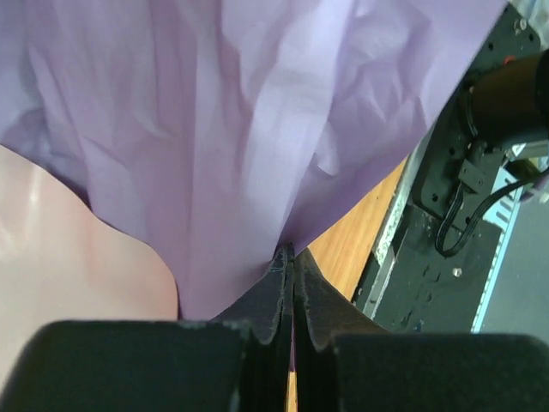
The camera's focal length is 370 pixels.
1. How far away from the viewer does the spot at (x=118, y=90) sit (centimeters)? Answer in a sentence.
Along the camera's viewing axis, the spot at (x=118, y=90) is 18.1 cm out.
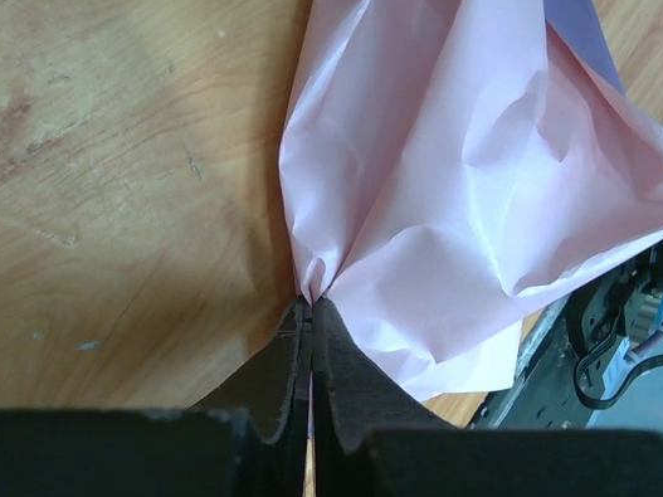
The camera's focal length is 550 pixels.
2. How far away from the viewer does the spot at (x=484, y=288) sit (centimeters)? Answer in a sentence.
Along the camera's viewing axis, the spot at (x=484, y=288) is 14.3 cm out.
